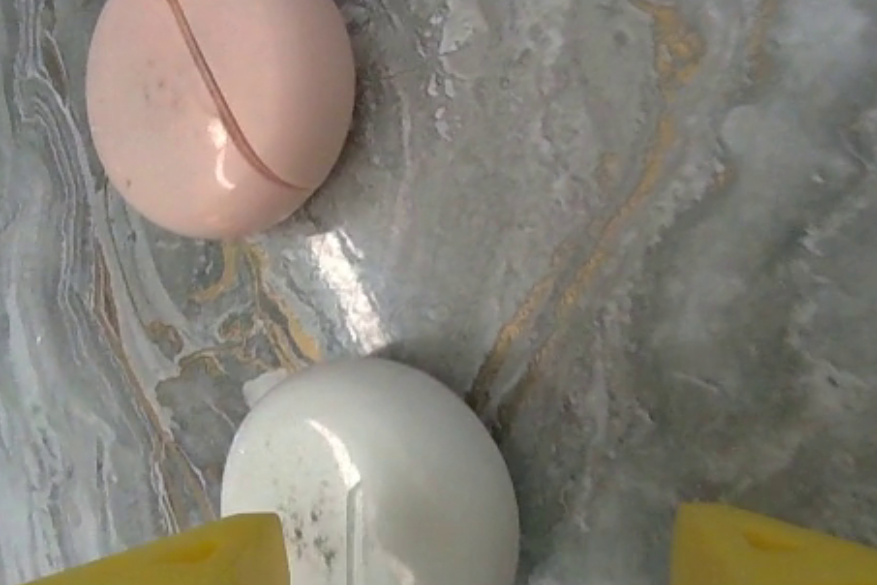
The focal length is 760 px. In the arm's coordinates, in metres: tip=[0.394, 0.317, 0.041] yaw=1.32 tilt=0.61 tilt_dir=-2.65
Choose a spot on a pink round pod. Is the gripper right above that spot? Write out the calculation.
Pink round pod: pixel (221, 78)
Where the gripper would land: (520, 510)
Offset right in the image ≈ -0.042 m
Offset up in the image ≈ 0.063 m
Image right, in the arm's axes = (cos(yaw), sin(yaw)) = (cos(1.32), sin(1.32)) = (0.248, 0.969)
Image up, in the arm's axes = (-sin(yaw), cos(yaw)) = (-0.969, 0.248)
Move = offset right × image right + offset up × image up = -0.042 × (0.248, 0.969) + 0.063 × (-0.969, 0.248) = (-0.071, -0.025) m
Target = tip + move = (0.394, 0.317) + (-0.071, -0.025) = (0.323, 0.292) m
Distance to move = √((-0.071)² + (-0.025)²) = 0.075 m
Lined up (within 0.02 m)? 0.075 ≥ 0.02, so no
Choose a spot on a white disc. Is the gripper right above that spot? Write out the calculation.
White disc: pixel (380, 471)
Where the gripper would land: (520, 510)
Offset right in the image ≈ -0.016 m
Offset up in the image ≈ 0.006 m
Image right, in the arm's axes = (cos(yaw), sin(yaw)) = (cos(1.32), sin(1.32)) = (0.248, 0.969)
Image up, in the arm's axes = (-sin(yaw), cos(yaw)) = (-0.969, 0.248)
Move = offset right × image right + offset up × image up = -0.016 × (0.248, 0.969) + 0.006 × (-0.969, 0.248) = (-0.010, -0.014) m
Target = tip + move = (0.394, 0.317) + (-0.010, -0.014) = (0.384, 0.303) m
Distance to move = √((-0.010)² + (-0.014)²) = 0.017 m
Lined up (within 0.02 m)? 0.017 < 0.02, so yes
